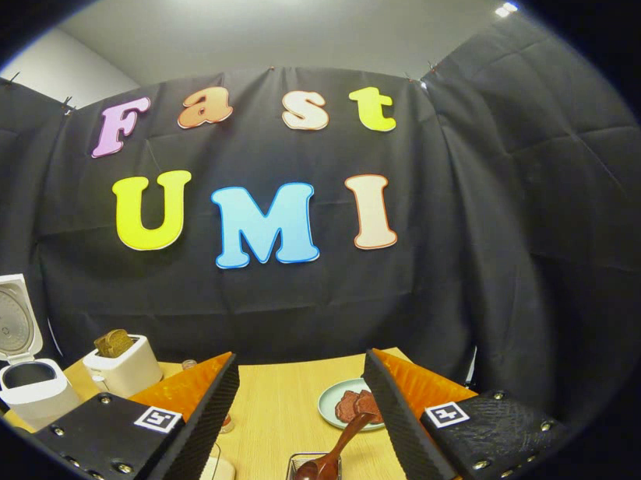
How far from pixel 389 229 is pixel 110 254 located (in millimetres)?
1059

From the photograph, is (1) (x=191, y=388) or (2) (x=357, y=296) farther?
(2) (x=357, y=296)

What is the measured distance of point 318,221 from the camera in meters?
0.869

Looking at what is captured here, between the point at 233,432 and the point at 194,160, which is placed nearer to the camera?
the point at 233,432

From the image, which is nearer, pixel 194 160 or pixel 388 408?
pixel 388 408

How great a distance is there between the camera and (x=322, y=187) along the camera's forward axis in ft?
2.909

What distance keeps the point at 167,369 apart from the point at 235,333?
285mm

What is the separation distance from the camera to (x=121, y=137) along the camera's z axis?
707mm

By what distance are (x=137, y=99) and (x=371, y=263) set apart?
4.281ft

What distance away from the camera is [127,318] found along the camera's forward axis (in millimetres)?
689

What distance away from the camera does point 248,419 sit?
0.397 m

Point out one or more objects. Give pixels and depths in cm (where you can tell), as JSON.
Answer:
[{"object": "white rice cooker", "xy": [32, 392]}, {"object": "wooden spoon", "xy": [343, 439]}, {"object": "wooden table", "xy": [273, 401], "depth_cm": 47.3}]

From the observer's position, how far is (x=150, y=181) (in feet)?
2.470

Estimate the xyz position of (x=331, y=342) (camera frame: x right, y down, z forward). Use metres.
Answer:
(0.045, 0.413, 0.827)

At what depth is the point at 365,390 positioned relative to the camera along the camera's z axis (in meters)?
0.471

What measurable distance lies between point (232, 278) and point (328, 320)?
0.367 meters

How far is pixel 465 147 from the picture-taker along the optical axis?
84.7cm

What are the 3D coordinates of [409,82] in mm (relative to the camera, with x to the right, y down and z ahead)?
(508, -976, 1055)
